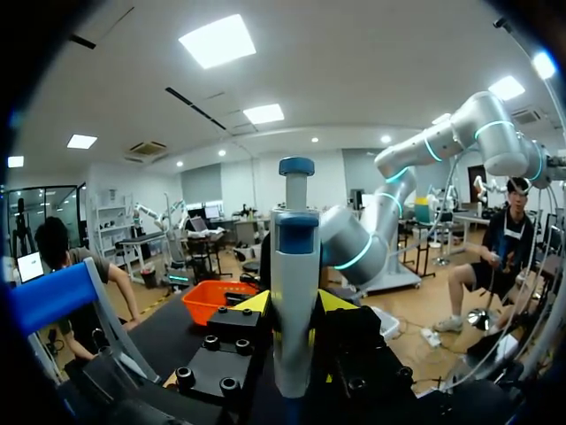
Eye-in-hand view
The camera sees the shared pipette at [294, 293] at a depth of 0.08 metres.
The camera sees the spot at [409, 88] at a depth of 1.83 metres.
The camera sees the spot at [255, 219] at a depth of 4.24 metres.
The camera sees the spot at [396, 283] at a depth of 1.84 metres.
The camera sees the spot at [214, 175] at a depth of 5.48 metres.
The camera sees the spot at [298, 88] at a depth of 2.13 metres.
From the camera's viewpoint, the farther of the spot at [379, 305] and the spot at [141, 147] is the spot at [141, 147].
